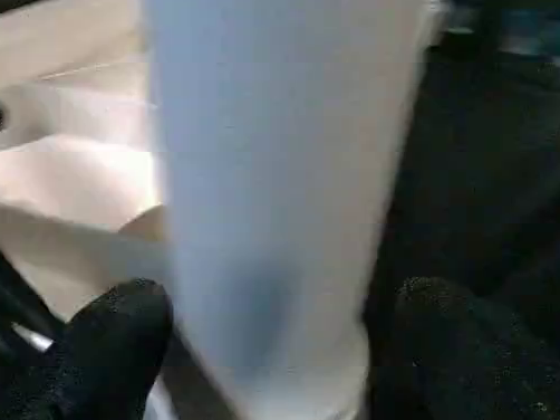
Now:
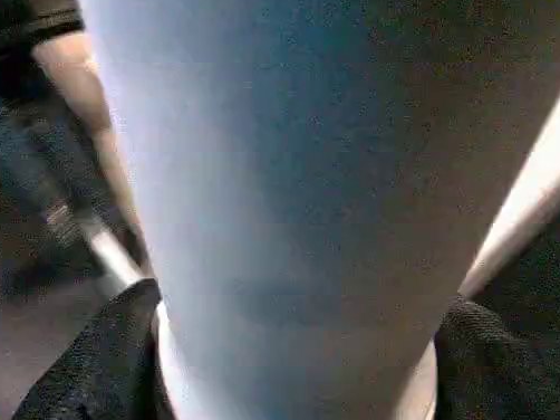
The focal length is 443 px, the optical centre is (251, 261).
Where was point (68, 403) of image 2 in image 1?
on the gripper
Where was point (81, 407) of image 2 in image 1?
on the gripper
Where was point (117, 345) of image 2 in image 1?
on the gripper
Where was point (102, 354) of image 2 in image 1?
on the gripper
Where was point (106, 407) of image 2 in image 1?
on the gripper
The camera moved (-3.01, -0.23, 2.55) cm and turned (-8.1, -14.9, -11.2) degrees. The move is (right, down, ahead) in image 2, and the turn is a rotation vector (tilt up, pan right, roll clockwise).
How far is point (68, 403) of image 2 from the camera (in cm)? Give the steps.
Same point in image 1: it moves with the camera, so can't triangulate
Depth ~ 6.6 cm
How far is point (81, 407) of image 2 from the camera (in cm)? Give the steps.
Same point in image 1: it moves with the camera, so can't triangulate
Depth ~ 6.6 cm
